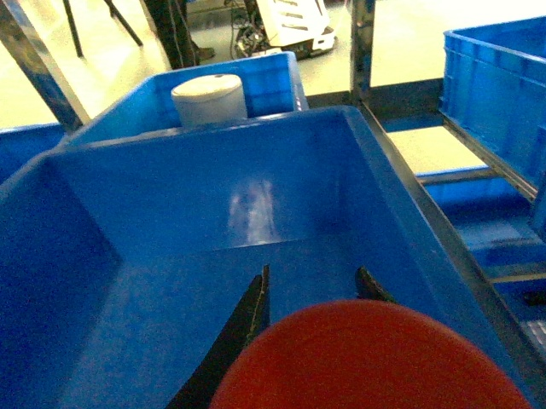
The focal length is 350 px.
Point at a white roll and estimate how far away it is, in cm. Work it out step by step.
Pixel: (209, 97)
Opposite edges: (175, 106), (244, 94)
Apparent size = √((244 − 175)² + (106 − 94)²) = 70 px
True size ≈ 14.1 cm
Distance = focal length × true size / apparent size = 350 × 14.1 / 70 = 70.5 cm
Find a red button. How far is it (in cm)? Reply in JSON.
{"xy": [371, 362], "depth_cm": 6.6}
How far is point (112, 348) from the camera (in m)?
0.37
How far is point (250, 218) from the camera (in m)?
0.43
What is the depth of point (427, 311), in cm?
17.3
